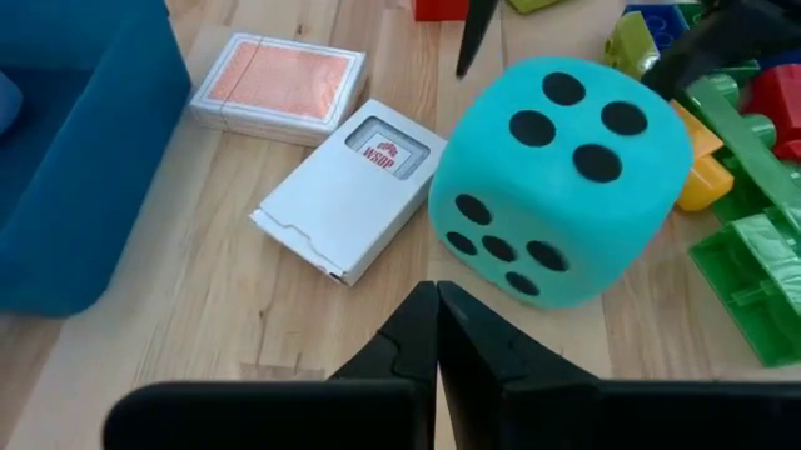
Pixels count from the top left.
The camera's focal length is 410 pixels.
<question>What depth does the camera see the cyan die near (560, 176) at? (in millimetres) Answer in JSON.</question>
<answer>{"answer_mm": 138}</answer>
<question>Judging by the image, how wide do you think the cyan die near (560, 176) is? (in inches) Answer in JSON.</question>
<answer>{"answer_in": 3.1}</answer>
